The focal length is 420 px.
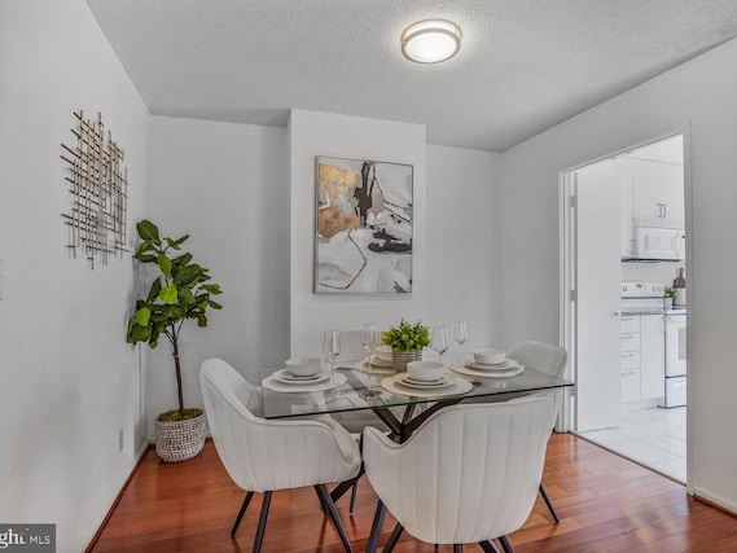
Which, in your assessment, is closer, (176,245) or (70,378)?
(70,378)

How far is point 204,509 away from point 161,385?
124 centimetres

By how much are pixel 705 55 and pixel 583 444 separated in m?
2.63

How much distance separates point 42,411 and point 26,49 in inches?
47.8

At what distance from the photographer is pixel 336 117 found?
10.5 feet

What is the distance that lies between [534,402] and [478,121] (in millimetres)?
2646

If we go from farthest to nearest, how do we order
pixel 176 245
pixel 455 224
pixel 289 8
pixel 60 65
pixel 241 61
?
pixel 455 224, pixel 176 245, pixel 241 61, pixel 289 8, pixel 60 65

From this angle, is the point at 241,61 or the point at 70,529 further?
the point at 241,61

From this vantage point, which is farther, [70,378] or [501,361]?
[501,361]

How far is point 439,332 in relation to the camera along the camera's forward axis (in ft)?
7.09

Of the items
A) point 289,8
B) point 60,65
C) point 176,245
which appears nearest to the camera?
point 60,65

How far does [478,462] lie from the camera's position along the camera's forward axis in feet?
4.15

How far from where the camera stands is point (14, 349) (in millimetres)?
1337

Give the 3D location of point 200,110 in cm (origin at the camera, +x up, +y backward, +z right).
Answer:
(122, -315, -124)

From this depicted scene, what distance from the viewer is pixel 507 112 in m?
3.15

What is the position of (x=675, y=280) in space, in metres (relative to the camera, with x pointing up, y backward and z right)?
(-0.04, -4.51, 3.36)

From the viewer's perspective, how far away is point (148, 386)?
126 inches

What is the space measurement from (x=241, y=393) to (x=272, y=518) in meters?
0.67

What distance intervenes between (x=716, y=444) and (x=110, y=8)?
3.79 metres

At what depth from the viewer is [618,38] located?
2.15 meters

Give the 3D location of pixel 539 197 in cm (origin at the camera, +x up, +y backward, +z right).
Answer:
(69, -364, 149)

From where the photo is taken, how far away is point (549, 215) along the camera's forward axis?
350 cm

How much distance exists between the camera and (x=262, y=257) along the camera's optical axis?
3.45 m
